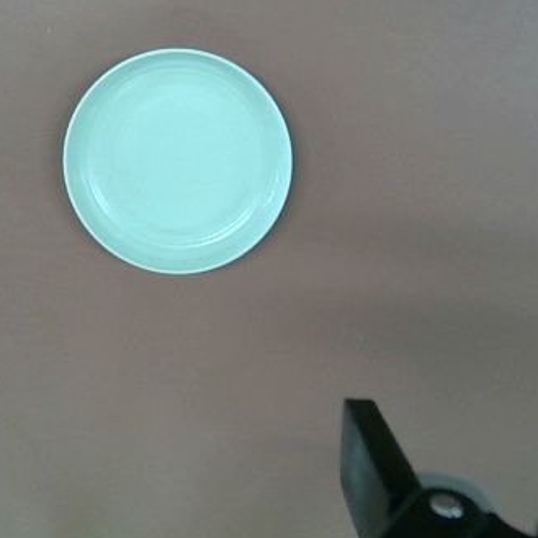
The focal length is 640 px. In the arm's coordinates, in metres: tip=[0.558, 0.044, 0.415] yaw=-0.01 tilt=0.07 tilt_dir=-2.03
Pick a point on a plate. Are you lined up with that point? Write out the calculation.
Plate: at (179, 162)
Spot straight below the gripper: (200, 168)
Gap right in the picture ~ -0.019 m
Gap up in the picture ~ 0.006 m
Picture right, in the arm's axes = (cos(yaw), sin(yaw)) = (cos(-0.01), sin(-0.01)) = (1.000, -0.010)
Picture up, in the arm's axes = (-sin(yaw), cos(yaw)) = (0.010, 1.000)
Move = gap right * picture right + gap up * picture up = -0.019 * (1.000, -0.010) + 0.006 * (0.010, 1.000) = (-0.019, 0.006) m
Target = tip + move = (0.558, 0.044) + (-0.019, 0.006) = (0.539, 0.050) m
Length of the move = sqrt((-0.019)**2 + 0.006**2) = 0.01992 m
Lined up (within 0.02 m)? 0.01992 < 0.02, so yes
